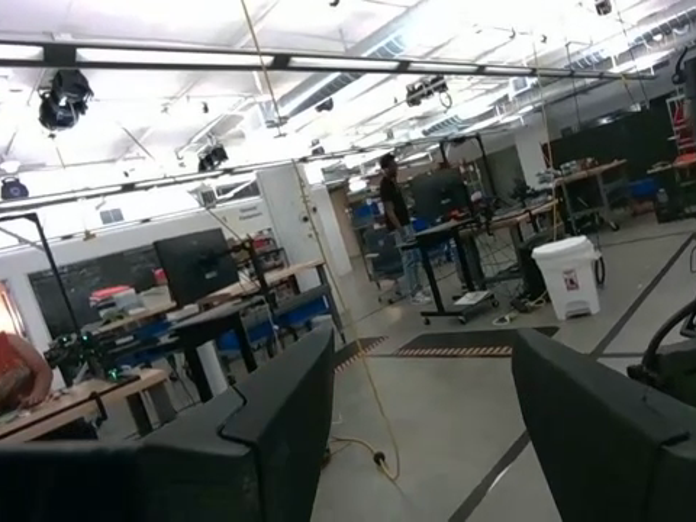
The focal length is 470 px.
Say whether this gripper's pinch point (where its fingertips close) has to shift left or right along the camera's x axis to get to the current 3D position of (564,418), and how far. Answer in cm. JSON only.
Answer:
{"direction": "right", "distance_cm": 1.9}

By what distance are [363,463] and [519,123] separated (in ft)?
14.405

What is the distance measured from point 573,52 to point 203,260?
4.576 meters

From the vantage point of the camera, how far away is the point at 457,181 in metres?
4.466

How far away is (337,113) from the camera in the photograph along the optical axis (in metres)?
5.627

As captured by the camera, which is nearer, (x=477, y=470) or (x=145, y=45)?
(x=477, y=470)

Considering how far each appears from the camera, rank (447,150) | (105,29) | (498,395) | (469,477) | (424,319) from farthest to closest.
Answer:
1. (447,150)
2. (424,319)
3. (105,29)
4. (498,395)
5. (469,477)

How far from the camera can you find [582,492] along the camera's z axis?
7.3cm

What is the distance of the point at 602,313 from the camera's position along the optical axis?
3.496m

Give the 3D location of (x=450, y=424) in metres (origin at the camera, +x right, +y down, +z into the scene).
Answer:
(0.594, 0.941, 2.660)

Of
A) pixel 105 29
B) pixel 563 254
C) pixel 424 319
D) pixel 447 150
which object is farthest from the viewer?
pixel 447 150

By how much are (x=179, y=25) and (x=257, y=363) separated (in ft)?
8.225

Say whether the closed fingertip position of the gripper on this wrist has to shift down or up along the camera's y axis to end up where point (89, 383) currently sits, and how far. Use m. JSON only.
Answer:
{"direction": "down", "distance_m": 0.644}

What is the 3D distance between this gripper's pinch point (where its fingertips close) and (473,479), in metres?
2.276

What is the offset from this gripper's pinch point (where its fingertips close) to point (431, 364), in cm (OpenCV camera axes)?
(64.9, 80.2, 357.0)

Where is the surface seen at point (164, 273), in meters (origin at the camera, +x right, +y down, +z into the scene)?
(-1.075, 0.073, 2.855)

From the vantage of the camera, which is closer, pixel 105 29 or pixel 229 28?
pixel 105 29

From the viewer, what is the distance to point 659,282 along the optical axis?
12.247 feet

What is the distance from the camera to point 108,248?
4.997 meters

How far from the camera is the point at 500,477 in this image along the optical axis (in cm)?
203.4

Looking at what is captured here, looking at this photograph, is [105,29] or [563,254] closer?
[105,29]

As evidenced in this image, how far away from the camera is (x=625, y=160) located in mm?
5155

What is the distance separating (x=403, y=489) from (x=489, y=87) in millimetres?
4692

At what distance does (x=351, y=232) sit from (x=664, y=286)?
11.342ft

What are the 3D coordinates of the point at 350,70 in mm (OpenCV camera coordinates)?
(23, -1387, 3430)

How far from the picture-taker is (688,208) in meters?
5.026

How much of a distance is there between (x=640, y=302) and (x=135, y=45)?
12.173 ft
